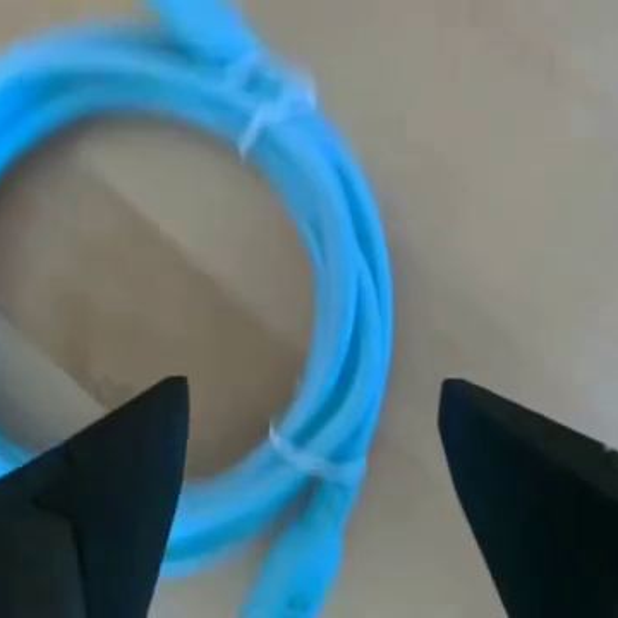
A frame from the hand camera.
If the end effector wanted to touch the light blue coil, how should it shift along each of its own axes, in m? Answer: 0.052 m to the left, 0.062 m up, 0.041 m forward
